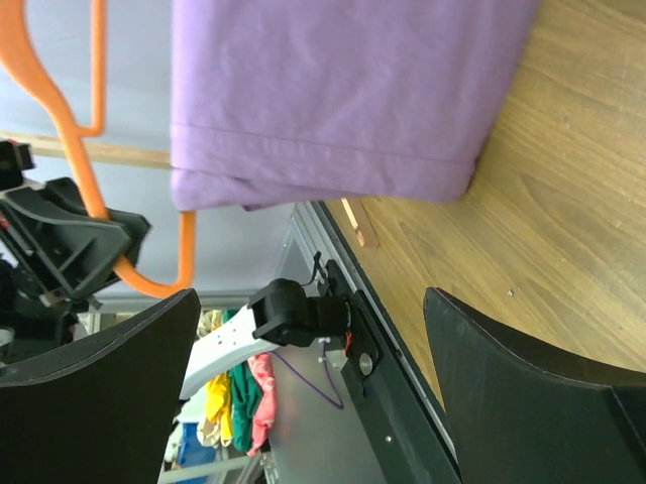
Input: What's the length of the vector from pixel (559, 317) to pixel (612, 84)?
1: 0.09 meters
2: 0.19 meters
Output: 2
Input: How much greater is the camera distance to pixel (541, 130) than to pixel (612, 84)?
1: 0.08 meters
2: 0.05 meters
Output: 2
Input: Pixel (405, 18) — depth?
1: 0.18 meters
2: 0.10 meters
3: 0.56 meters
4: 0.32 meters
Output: 4
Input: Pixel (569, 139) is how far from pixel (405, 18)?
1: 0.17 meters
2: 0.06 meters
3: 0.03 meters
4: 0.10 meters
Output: 1
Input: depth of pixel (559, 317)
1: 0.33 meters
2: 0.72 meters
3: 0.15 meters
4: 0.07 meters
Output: 1
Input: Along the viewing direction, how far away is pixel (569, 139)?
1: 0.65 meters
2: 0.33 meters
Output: 2
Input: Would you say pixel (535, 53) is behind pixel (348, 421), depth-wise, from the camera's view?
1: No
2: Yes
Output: 1
